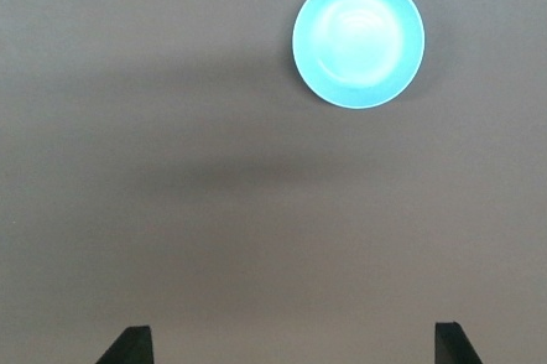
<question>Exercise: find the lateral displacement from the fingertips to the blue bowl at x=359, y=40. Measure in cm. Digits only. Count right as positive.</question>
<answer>4.7</answer>
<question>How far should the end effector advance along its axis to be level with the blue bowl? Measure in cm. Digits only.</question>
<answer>32.9</answer>
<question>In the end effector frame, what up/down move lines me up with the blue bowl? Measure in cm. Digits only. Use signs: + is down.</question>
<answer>-13.9</answer>
